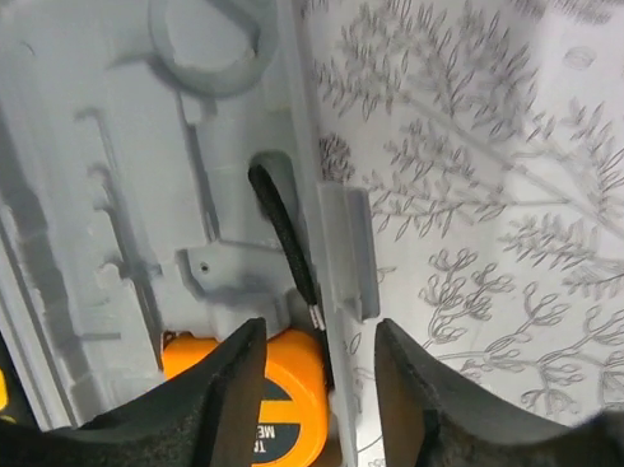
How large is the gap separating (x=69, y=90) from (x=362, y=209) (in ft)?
0.37

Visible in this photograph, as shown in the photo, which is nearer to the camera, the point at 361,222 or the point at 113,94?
the point at 361,222

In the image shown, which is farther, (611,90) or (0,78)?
(0,78)

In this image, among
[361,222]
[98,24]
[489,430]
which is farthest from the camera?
[98,24]

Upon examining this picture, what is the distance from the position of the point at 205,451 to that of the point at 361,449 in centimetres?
15.4

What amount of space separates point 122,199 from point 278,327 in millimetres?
74

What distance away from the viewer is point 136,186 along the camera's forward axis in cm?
18.0

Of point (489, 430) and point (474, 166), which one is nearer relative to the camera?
point (489, 430)

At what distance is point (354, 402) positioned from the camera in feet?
0.66

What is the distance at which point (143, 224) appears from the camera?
18.4cm

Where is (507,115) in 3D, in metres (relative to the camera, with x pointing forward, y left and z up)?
(0.161, -0.063, 0.038)

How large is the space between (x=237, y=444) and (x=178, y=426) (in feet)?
0.11

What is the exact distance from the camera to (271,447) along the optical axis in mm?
182

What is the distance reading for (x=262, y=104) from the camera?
6.40 inches

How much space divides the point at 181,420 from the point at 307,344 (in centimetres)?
10.6

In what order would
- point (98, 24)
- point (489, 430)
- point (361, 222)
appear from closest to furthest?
point (489, 430) → point (361, 222) → point (98, 24)

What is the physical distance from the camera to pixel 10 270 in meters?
0.19

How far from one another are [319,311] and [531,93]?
0.10 meters

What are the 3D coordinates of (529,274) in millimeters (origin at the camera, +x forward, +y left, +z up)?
(174, -77, -14)

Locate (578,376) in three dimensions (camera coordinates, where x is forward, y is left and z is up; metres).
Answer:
(0.181, -0.100, -0.054)

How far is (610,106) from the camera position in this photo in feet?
0.51

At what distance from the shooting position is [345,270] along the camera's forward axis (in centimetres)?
15.8

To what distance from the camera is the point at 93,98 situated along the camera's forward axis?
0.18 meters
